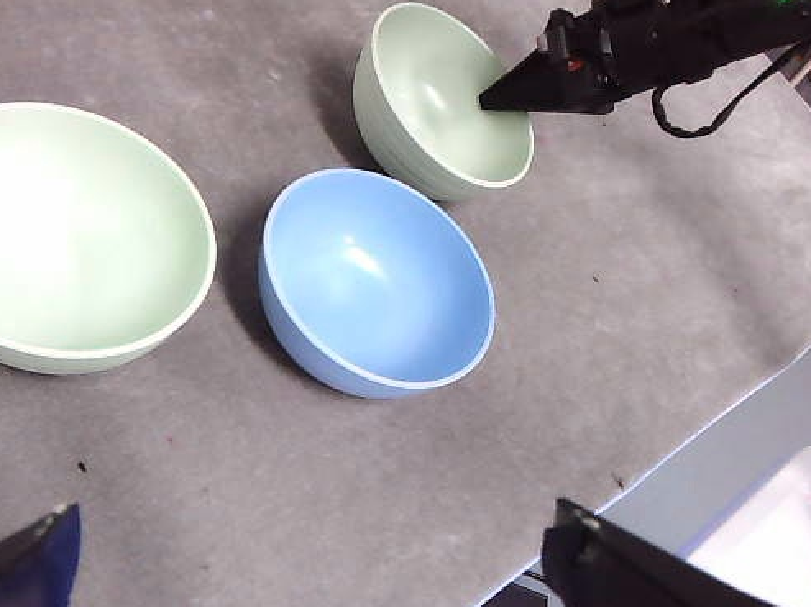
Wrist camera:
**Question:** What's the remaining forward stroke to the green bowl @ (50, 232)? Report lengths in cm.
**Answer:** 26.4

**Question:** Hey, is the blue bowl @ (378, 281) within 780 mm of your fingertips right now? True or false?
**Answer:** true

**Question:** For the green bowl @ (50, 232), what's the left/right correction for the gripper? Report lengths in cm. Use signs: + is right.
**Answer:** -13.4

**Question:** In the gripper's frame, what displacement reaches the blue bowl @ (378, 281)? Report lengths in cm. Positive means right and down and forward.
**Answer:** (3.7, 3.1, 32.6)

